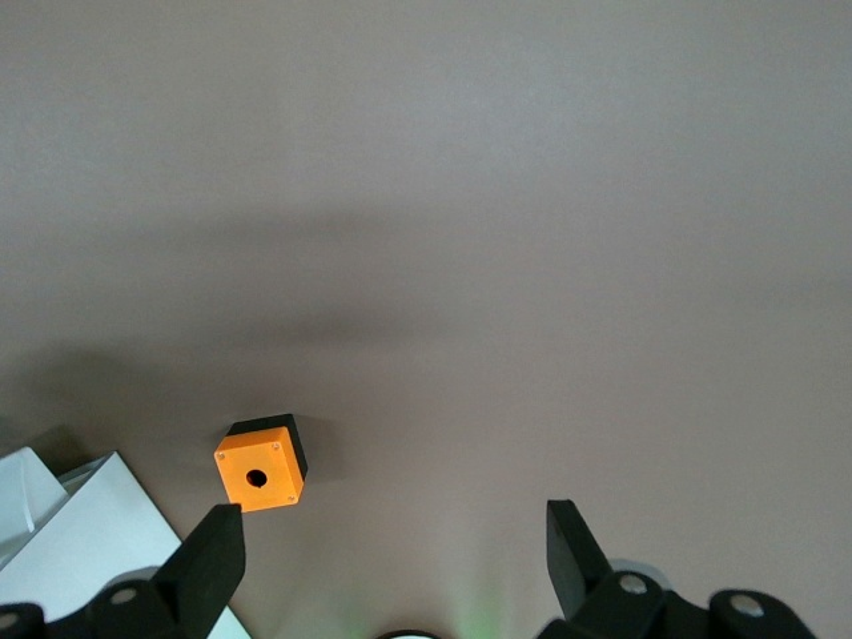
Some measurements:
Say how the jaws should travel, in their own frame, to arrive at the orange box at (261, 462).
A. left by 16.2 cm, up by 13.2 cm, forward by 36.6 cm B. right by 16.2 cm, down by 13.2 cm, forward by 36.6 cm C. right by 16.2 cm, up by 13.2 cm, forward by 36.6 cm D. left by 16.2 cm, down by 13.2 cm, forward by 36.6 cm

D.

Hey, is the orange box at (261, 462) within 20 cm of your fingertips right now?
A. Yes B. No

B.

